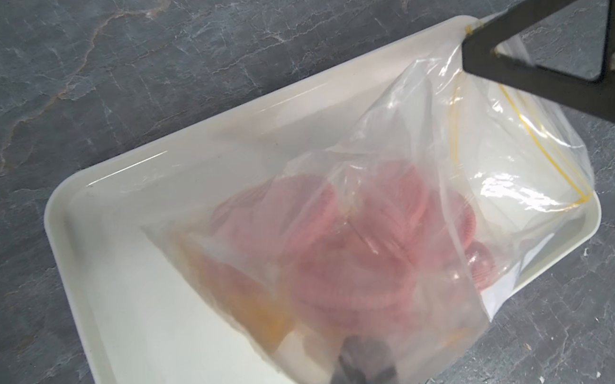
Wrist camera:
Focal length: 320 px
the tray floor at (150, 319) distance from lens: 251 mm
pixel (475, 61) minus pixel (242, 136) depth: -131 mm
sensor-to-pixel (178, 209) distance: 267 mm
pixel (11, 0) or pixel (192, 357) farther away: Pixel (11, 0)
